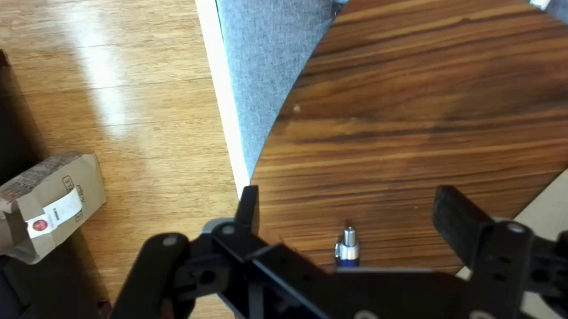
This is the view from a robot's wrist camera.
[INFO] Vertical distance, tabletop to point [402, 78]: 0.000m
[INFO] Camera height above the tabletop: 0.184m
